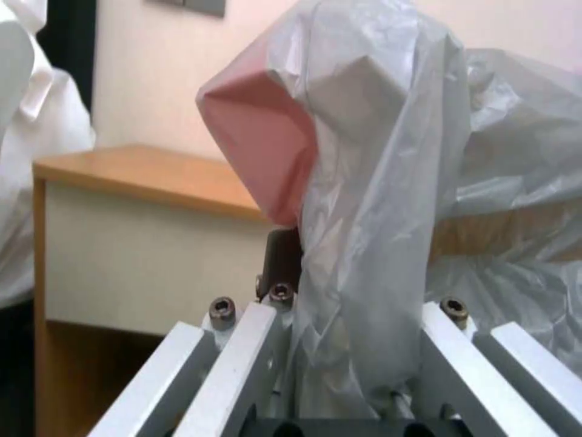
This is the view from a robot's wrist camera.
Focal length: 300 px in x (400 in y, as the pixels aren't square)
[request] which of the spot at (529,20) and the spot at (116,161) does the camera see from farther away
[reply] The spot at (529,20).
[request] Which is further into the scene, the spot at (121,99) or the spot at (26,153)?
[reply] The spot at (121,99).
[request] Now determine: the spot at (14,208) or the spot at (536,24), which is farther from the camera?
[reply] The spot at (536,24).
